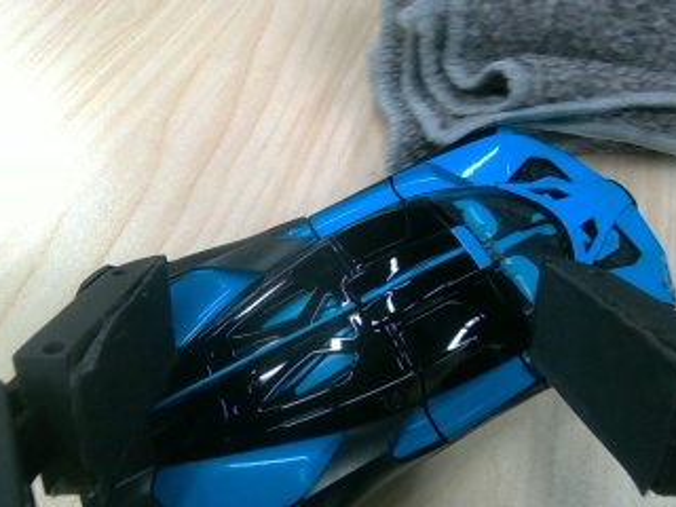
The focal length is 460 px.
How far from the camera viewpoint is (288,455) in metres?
0.09

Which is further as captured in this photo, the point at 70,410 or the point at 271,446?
the point at 271,446

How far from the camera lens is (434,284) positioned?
0.11 metres

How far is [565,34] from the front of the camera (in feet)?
0.50

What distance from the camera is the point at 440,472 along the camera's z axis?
0.375ft

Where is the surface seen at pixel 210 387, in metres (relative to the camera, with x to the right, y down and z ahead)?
(-0.023, 0.024, 0.081)

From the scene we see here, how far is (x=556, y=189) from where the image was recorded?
0.426 feet

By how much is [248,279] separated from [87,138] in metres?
0.11

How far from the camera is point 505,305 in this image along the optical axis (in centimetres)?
10.4

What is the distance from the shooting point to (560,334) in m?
0.09

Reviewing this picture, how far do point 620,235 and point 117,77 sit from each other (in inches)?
7.03

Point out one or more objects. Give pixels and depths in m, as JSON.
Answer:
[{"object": "glossy blue-and-black toy car", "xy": [408, 317], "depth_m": 0.104}]

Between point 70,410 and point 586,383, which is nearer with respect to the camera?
point 70,410

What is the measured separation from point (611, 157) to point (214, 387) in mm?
156

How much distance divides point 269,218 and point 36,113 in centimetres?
10.2

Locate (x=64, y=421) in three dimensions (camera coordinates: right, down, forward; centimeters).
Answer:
(-3.6, 2.2, 5.8)

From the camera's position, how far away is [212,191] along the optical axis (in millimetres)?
152

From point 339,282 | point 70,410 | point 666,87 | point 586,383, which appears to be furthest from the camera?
point 666,87
